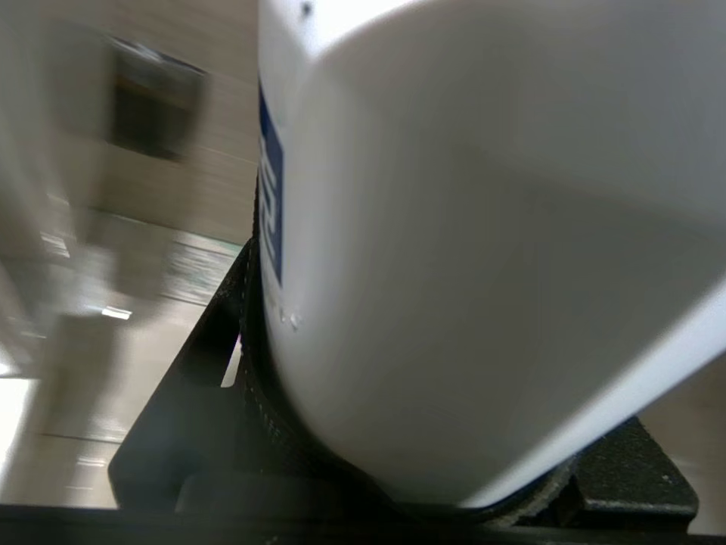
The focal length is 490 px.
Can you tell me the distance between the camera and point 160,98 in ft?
1.572

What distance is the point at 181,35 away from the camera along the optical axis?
0.432m

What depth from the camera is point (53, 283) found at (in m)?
0.373

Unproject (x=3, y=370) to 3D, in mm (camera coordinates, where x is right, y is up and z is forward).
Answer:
(-251, -68, 320)

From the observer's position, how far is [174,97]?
482mm

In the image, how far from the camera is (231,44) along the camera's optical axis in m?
0.443

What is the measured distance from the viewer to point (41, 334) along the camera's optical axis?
34.9cm

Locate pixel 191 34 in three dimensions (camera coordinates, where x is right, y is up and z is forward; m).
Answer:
(-0.157, 0.217, 0.432)

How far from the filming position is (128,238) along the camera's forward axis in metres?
0.837

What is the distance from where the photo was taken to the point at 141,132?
512 mm

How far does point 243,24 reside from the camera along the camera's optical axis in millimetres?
428

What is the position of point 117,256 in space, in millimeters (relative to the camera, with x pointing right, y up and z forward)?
(-429, 27, 820)
